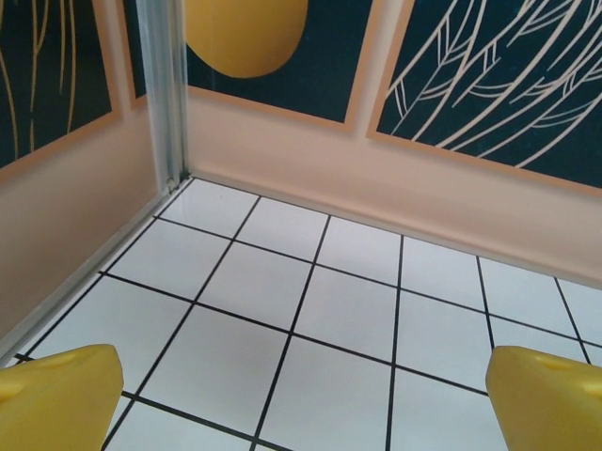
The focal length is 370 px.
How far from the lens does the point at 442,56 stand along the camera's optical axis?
15.83 inches

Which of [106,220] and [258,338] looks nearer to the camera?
[258,338]

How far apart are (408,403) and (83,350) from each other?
29.8 centimetres

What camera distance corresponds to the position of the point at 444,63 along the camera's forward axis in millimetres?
405

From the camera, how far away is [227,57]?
1.517ft

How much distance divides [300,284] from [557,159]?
334 millimetres

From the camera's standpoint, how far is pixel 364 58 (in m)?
0.424

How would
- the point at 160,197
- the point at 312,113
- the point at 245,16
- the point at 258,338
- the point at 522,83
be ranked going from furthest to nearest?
the point at 160,197
the point at 312,113
the point at 245,16
the point at 522,83
the point at 258,338

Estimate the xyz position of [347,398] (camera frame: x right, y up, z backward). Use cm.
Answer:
(4.1, -14.4, -31.2)

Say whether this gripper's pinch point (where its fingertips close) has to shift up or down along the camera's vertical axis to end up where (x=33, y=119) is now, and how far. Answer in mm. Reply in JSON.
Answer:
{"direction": "up", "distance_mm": 129}

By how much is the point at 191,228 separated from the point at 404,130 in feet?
0.943

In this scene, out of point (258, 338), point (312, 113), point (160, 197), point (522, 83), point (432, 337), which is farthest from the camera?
point (160, 197)

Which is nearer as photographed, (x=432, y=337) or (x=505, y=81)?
(x=432, y=337)

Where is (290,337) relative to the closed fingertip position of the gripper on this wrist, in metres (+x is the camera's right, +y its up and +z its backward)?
(-0.010, -0.069, -0.256)

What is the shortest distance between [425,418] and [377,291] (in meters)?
0.137

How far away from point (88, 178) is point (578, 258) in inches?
24.24

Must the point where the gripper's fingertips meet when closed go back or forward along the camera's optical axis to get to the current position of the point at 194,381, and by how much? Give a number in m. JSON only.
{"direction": "forward", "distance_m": 0.211}

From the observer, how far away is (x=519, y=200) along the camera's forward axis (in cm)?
47.2

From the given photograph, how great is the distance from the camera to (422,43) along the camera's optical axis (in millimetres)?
399

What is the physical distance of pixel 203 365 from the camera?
1.037 feet

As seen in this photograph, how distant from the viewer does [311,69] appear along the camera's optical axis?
445 millimetres

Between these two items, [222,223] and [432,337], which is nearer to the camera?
[432,337]

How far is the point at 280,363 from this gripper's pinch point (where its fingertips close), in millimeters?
251

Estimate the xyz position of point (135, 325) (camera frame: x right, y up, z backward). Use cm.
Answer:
(-14.8, -8.9, -33.6)

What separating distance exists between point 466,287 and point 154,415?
1.154 feet

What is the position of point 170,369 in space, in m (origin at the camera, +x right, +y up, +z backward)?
(-0.107, -0.119, -0.309)

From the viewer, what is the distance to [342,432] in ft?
0.952
